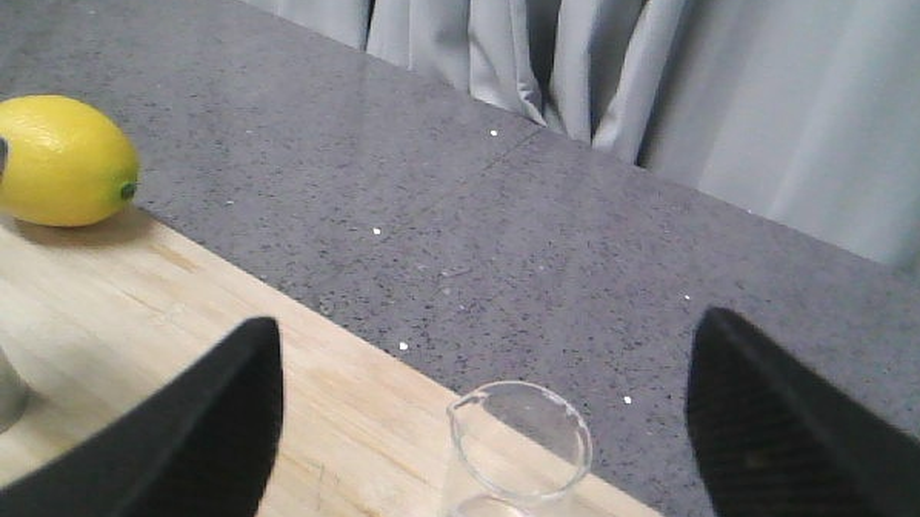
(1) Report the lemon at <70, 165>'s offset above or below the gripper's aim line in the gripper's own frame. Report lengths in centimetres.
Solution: Move the gripper 6.0 cm down.
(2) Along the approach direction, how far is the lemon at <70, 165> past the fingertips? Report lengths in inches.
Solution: Close to 9.7 in.
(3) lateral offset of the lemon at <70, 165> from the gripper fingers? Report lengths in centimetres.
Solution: For the lemon at <70, 165>: 20.3 cm left.
